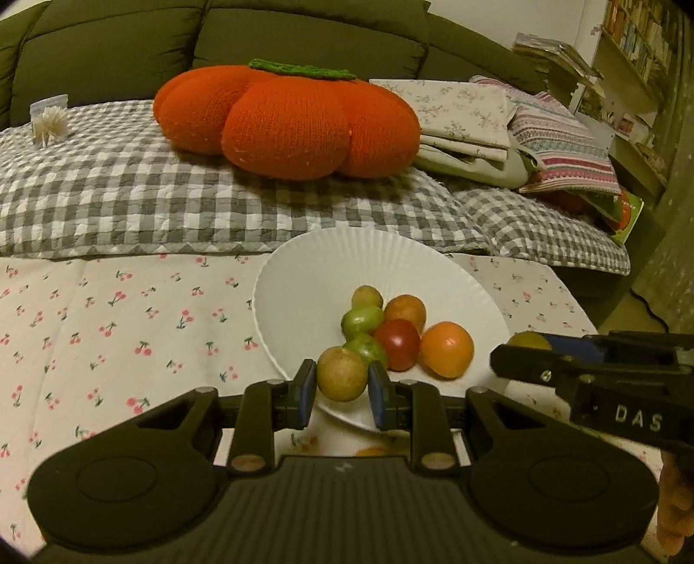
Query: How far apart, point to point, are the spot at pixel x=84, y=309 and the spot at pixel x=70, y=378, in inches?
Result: roughly 2.8 in
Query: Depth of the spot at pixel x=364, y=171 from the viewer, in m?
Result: It's about 0.346 m away.
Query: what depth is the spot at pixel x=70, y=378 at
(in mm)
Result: The camera is 170 mm from the spot at pixel x=70, y=378.
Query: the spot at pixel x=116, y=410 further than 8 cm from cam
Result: yes
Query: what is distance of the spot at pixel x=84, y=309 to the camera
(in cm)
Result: It's about 21.6 cm away.
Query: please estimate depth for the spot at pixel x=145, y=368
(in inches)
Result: Depth: 7.8 in.
